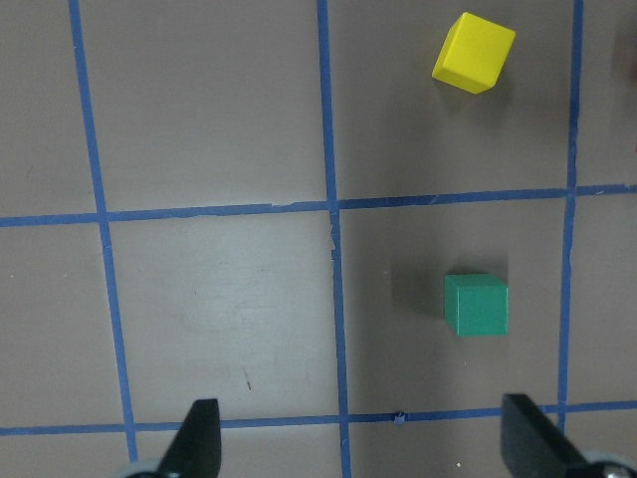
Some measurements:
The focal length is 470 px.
Please tell me the depth of pixel <162, 231> as seen from the camera.
A: 0.93 m
B: 0.49 m
-> B
Please tell me the depth of pixel <112, 371> as seen from the camera.
A: 1.03 m
B: 2.02 m
C: 3.97 m
D: 0.53 m
-> D
Please tell me the depth of pixel <494, 181> as seen from the camera.
A: 1.51 m
B: 1.03 m
C: 0.48 m
D: 0.70 m
-> C
Please tell me the depth of pixel <455, 275> as seen from the camera.
A: 0.50 m
B: 0.20 m
C: 0.78 m
D: 0.31 m
-> A
Please tell me the depth of pixel <69, 376> as seen from the camera.
A: 0.53 m
B: 0.14 m
C: 0.27 m
-> A
Please tell me the depth of pixel <495, 434> as seen from the camera.
A: 0.53 m
B: 0.33 m
-> A
Q: distance between pixel <112, 371> and pixel <469, 299>?
A: 4.01 m
B: 1.86 m
C: 0.86 m
D: 0.40 m
-> D
how far between pixel <494, 181> and pixel <69, 376>
A: 0.83 m
B: 0.51 m
-> B
